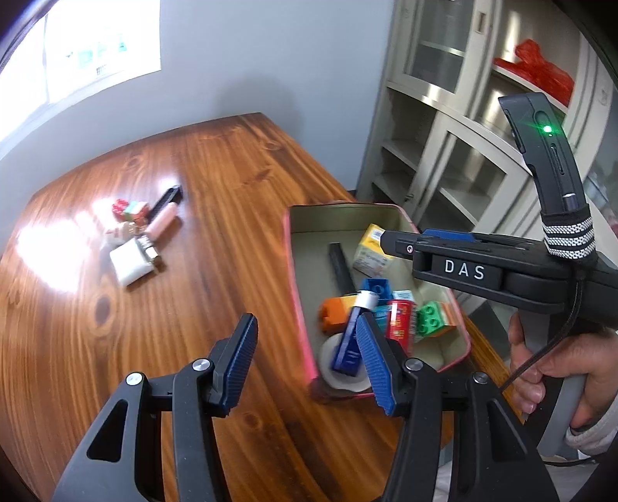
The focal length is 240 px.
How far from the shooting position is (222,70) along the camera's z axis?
2.013ft

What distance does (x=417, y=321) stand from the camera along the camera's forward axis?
0.812 feet

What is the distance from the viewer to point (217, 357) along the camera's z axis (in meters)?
0.080

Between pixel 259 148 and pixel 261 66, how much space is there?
17.30 inches

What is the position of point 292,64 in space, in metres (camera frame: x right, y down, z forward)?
(-0.060, -0.711, 0.701)

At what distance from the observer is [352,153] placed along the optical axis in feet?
3.890

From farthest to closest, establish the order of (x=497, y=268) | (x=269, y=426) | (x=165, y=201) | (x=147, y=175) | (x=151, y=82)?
1. (x=151, y=82)
2. (x=147, y=175)
3. (x=165, y=201)
4. (x=269, y=426)
5. (x=497, y=268)

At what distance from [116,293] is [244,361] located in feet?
0.979

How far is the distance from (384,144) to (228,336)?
4.058 feet

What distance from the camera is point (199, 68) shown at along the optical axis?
569mm

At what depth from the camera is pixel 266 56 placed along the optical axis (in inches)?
25.17

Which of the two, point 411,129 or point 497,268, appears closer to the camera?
point 497,268

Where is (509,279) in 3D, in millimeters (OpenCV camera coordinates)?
(81, 11, 70)

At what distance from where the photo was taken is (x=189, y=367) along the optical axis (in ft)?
0.230

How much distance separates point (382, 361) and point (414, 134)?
4.905ft

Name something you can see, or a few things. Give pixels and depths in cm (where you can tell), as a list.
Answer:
- wooden table (154, 317): 24.7 cm
- white packet (130, 264): 27.0 cm
- pink tube (163, 218): 32.8 cm
- pink-rimmed tin box (290, 247)
- black comb (167, 198): 36.9 cm
- blue lotion bottle (352, 336)

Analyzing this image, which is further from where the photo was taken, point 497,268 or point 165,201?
point 165,201

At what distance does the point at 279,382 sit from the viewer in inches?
8.77
